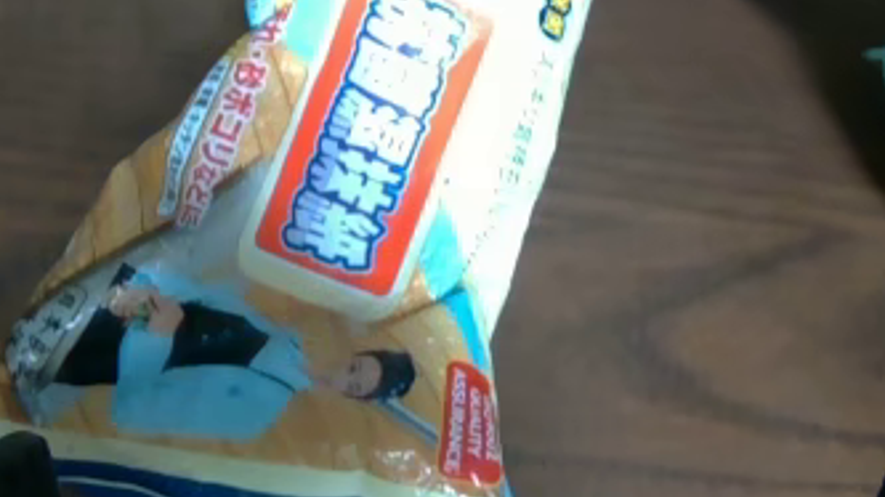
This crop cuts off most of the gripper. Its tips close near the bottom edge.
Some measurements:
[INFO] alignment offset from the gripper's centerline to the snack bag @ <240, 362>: 5.2 centimetres to the left, then 5.7 centimetres down
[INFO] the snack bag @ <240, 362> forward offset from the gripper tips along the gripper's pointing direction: 9.3 centimetres
